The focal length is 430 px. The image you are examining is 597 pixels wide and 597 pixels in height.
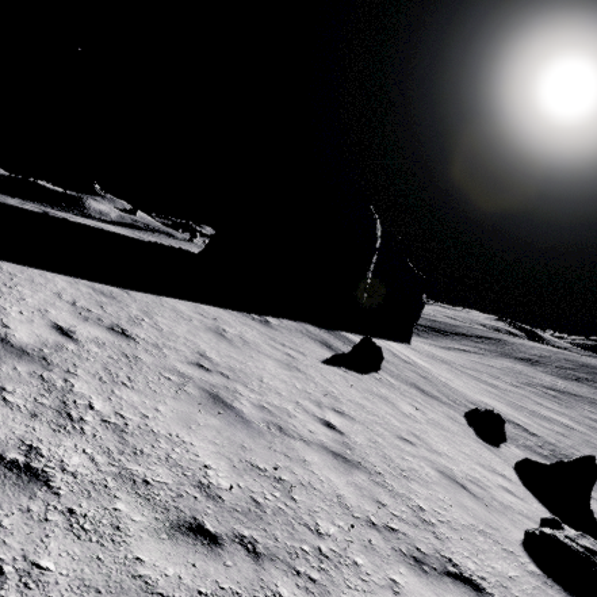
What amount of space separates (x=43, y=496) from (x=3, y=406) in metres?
1.21

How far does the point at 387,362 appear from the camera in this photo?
19.2 meters

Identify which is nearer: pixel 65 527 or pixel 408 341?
pixel 65 527

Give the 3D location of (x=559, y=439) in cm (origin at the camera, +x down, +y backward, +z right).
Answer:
(697, -2005, 1284)

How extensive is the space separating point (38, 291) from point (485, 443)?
37.7 feet

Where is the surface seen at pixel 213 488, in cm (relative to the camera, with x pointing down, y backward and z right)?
(176, -385, -78)

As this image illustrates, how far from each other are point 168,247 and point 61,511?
24.6 metres

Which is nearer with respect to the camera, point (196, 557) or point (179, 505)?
point (196, 557)

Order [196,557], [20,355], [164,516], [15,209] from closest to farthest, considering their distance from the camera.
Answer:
1. [196,557]
2. [164,516]
3. [20,355]
4. [15,209]

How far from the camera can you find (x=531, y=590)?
4.42 m

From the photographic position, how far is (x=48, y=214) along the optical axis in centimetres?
1934

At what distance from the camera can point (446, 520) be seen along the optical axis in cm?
530

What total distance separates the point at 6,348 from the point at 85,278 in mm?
4942

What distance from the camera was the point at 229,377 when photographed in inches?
286

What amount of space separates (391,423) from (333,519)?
5.02 m

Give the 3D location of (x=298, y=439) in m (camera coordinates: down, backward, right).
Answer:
(2.00, -5.88, 0.01)

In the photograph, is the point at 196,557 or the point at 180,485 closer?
the point at 196,557

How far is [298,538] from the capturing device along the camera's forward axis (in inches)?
143

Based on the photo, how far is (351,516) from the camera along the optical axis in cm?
439

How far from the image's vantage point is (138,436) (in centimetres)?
419

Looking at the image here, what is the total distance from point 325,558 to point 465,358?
46.3 m

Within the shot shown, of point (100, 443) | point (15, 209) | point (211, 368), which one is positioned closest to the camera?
point (100, 443)

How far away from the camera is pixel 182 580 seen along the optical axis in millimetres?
2660
